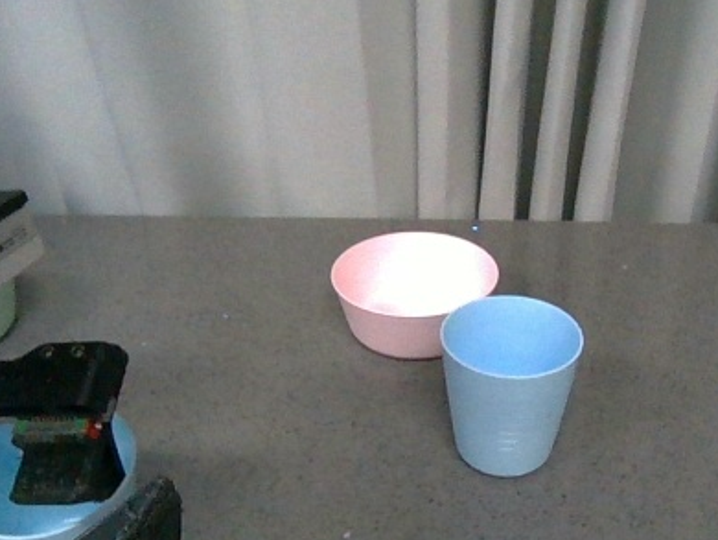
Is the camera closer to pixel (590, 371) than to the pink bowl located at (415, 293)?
Yes

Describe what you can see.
A pink bowl and a light blue cup stand close together on a speckled gray surface, with pale curtains behind them. On the left, black gripper parts are in front of a light blue round item that is partly out of frame. Farther back at the left edge is part of another object with black, white and pale green areas.

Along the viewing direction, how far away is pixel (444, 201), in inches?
27.2 inches

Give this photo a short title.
Pastel Dishes on a Gray Tabletop

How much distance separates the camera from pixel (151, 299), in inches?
23.6 inches

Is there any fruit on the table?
No, there isn't any fruit in view.

